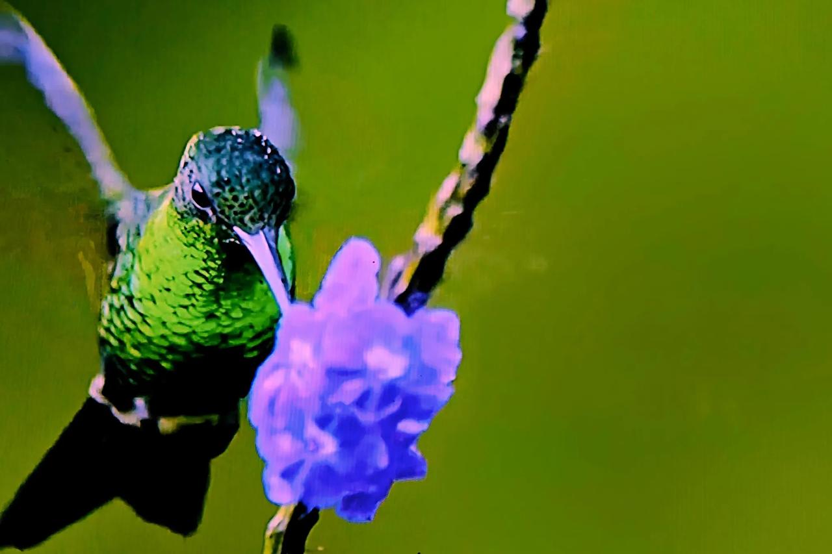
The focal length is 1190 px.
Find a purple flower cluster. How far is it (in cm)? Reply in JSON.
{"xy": [351, 390], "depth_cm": 12.0}
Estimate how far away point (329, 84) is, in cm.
12.3
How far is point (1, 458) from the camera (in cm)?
12.2
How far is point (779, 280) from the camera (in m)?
0.13
